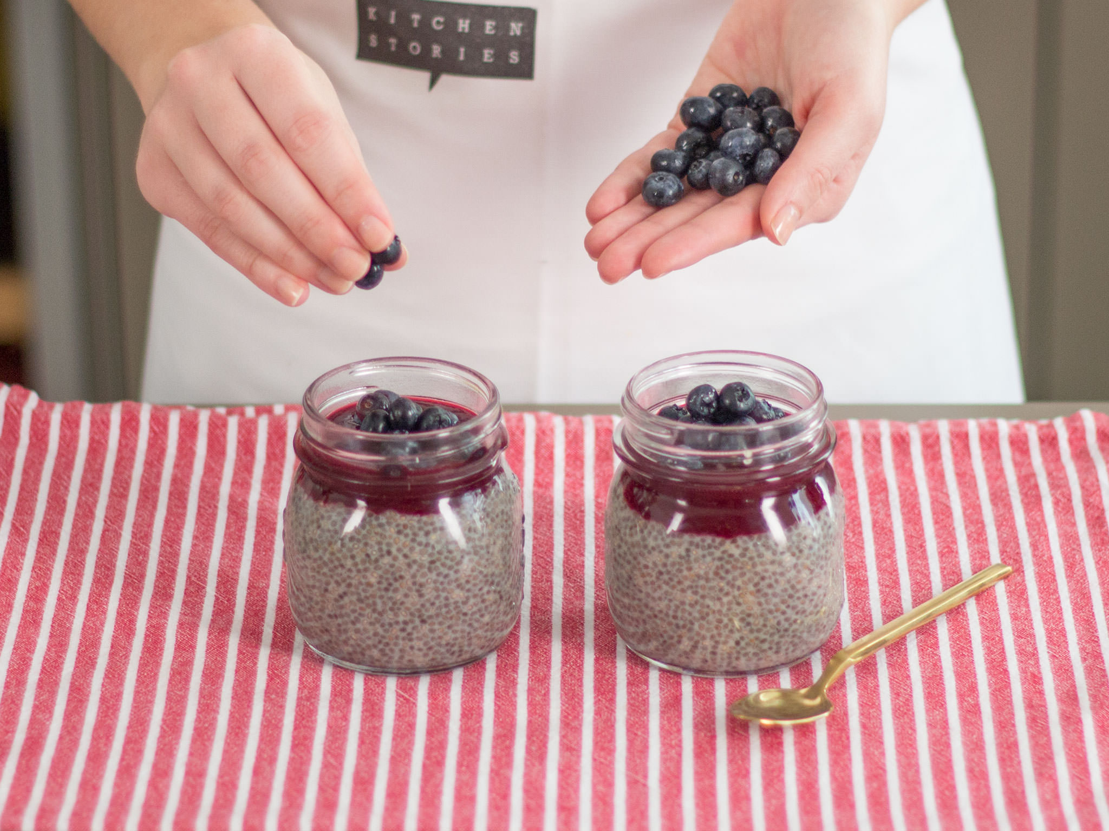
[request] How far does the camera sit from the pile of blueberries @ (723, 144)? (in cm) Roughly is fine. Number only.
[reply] 65
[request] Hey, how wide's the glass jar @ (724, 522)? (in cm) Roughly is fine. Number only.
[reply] 7
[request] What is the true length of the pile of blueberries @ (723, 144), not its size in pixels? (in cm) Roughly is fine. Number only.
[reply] 6
